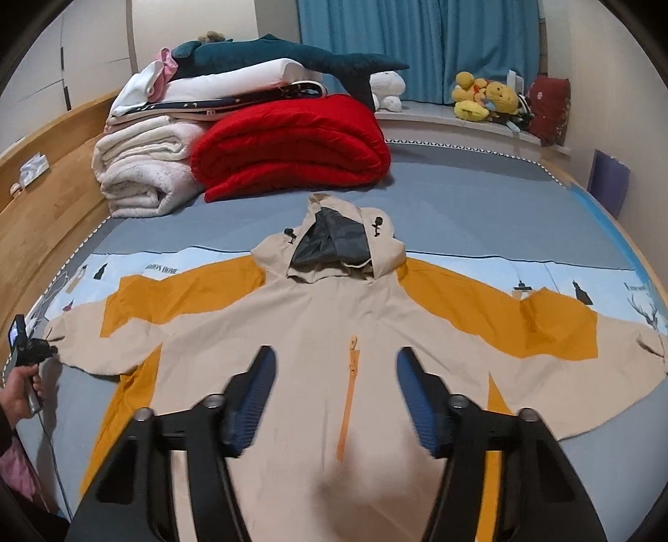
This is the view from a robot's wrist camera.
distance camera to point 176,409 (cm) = 26.6
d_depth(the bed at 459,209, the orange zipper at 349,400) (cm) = 29.6
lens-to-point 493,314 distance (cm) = 33.7
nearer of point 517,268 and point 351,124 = point 517,268
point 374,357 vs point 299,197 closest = point 374,357
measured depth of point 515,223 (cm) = 51.8
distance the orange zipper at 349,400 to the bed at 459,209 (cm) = 52.9
